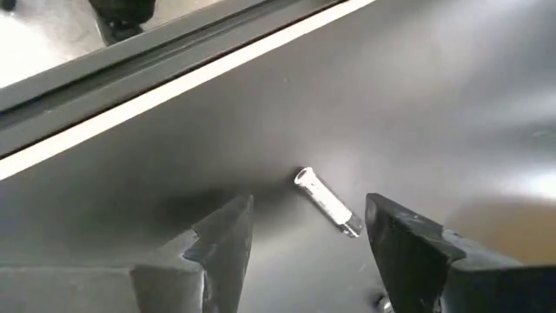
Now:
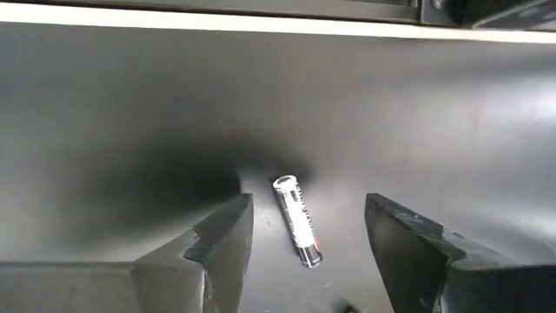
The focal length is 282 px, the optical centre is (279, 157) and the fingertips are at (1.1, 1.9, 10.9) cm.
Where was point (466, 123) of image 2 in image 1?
[430, 58]
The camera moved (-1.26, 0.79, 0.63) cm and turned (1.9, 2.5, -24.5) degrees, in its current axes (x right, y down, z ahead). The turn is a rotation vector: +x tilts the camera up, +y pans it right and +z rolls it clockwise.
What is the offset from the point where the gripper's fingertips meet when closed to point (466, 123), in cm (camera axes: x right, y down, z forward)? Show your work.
Match in image 1: (430, 58)
Lens distortion: small
Without the rotation = (430, 58) rotated by (-1.9, -2.5, 24.5) degrees = (438, 137)
Shift in x = 438 - 466 = -28 px
Pixels from centre = 438 - 279 = 159 px
Depth = (focal length · move right - pixels from centre · move ahead) / shift = (282 · (-1.26) - 159 · 0.63) / (-28) = (-355.32 - 100.17) / (-28) = -455.49 / (-28) = 16.3 cm
Right of the camera ≈ 11.0 cm
Down from the camera ≈ -2.0 cm
Offset = (right, down, depth) - fingertips = (11.0, -2.0, 16.3) - (1.1, 1.9, 10.9) = (9.9, -3.9, 5.4) cm
If I closed now, would that point be between the fingertips? no
